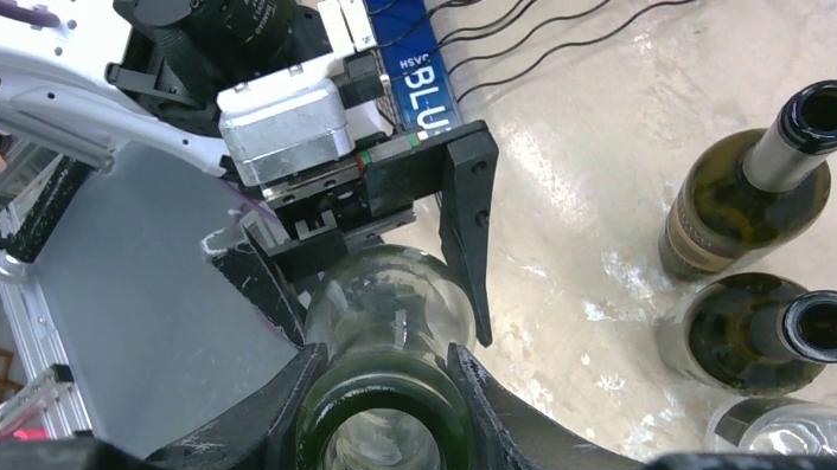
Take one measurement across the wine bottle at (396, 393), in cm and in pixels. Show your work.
True size ≈ 3.2 cm
Edges: (308, 392), (460, 395)
Size in the image = sqrt((460 - 308)^2 + (395 - 392)^2) = 152 px
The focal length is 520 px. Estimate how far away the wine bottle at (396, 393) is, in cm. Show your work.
Depth = focal length * true size / size in the image = 520 * 3.2 / 152 = 10.9 cm
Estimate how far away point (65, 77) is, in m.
0.331
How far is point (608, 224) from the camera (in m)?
0.511
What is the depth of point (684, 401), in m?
0.469
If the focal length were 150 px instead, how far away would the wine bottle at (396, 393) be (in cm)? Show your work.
Depth = focal length * true size / size in the image = 150 * 3.2 / 152 = 3.2 cm
